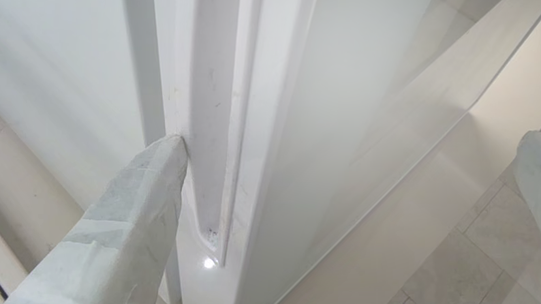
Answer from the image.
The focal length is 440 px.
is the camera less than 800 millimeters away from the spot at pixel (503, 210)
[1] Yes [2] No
[2]
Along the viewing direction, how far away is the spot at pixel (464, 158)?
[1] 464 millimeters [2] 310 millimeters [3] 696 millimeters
[1]
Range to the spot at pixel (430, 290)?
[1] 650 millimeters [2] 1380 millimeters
[2]
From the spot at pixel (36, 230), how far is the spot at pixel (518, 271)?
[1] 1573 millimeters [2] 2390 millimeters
[1]
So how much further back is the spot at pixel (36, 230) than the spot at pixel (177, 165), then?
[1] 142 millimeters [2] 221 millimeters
[2]
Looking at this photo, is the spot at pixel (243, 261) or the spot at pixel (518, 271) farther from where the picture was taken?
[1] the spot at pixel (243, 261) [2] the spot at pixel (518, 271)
[2]
